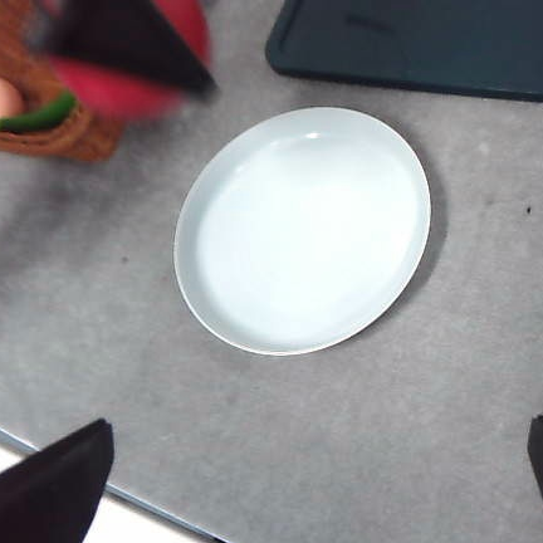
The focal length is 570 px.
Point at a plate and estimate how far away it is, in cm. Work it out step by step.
Location: (304, 229)
Endpoints: (206, 328), (399, 135)
Span in the image = sqrt((399 - 206)^2 + (328 - 135)^2) = 273 px
True span: about 18.6 cm
Depth = focal length * true span / span in the image = 570 * 18.6 / 273 = 38.8 cm
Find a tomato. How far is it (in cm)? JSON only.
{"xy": [116, 88], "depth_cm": 26.9}
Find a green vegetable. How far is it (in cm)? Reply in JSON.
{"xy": [35, 116], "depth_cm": 46.2}
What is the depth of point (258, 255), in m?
0.41
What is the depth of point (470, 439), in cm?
32.2
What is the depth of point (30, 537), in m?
0.09
